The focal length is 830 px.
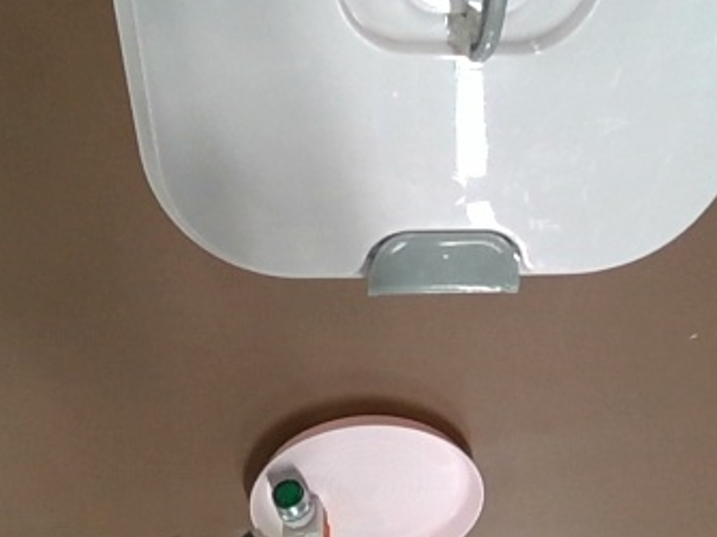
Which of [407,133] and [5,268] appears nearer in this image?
[407,133]

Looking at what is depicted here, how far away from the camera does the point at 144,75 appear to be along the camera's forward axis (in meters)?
0.294

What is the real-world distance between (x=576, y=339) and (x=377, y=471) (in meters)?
0.179

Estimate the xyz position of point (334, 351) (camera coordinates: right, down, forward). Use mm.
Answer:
(-16, 58, 570)

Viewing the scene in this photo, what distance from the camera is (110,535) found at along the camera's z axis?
67.1 cm

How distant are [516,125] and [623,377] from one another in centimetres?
34.7

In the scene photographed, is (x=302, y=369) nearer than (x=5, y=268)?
No

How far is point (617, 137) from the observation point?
1.037 ft

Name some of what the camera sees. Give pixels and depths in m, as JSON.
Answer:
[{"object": "switch", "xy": [290, 499], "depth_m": 0.621}]

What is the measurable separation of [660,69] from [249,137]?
0.152 meters

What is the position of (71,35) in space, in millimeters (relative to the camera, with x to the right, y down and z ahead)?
(-147, -119, 438)

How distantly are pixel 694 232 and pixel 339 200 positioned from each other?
0.995 ft

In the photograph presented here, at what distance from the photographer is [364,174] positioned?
31.9cm

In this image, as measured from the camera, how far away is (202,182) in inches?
12.58

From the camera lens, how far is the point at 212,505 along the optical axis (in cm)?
65.7

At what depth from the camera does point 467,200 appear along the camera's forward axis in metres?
0.328

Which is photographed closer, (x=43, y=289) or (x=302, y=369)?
(x=43, y=289)

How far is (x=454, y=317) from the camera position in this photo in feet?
1.832
